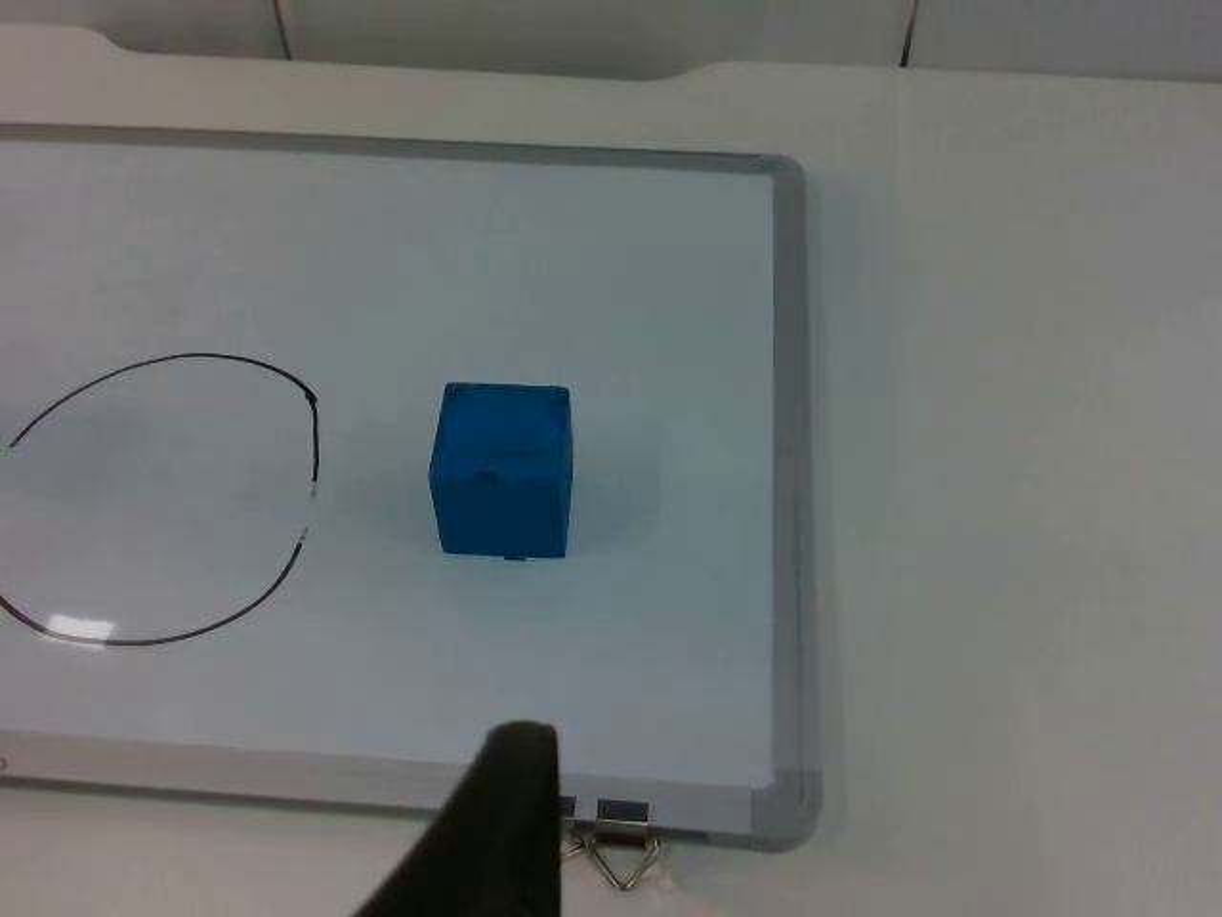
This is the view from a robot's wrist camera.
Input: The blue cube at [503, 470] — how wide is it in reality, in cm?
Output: 5.3
